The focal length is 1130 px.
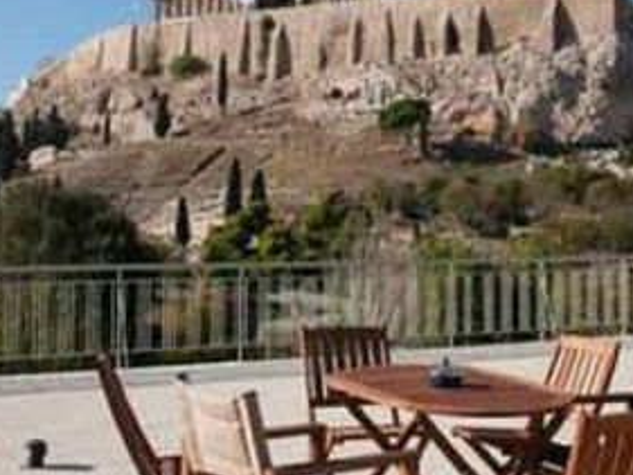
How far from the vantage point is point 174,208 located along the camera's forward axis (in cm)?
5604

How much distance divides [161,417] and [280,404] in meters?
0.87

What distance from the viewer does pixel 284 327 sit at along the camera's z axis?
375 inches

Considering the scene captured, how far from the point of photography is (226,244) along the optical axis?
124ft

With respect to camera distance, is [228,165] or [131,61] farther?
[131,61]

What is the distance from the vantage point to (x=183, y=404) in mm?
3238

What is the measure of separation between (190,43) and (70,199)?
184ft

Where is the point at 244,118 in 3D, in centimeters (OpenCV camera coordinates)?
(-434, -730, 6875)

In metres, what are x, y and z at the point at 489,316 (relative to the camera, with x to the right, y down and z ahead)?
(1.59, 0.72, 10.28)

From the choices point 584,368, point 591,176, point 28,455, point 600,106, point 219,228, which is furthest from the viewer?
point 600,106

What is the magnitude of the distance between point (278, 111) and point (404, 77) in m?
8.00

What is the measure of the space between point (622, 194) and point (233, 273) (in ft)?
128

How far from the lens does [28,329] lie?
8680 mm

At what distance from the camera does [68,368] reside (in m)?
8.83

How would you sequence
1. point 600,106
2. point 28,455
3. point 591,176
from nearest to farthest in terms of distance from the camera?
point 28,455 → point 591,176 → point 600,106

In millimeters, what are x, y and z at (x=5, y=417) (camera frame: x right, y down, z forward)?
(-1839, 1065, 6914)

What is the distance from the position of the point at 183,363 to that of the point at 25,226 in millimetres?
12858

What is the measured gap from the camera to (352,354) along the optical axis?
16.1 feet

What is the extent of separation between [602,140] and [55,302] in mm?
56351

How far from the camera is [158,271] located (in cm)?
901

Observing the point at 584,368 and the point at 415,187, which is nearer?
the point at 584,368

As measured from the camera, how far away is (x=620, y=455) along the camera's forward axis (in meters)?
2.93

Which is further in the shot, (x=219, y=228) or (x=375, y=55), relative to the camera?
(x=375, y=55)
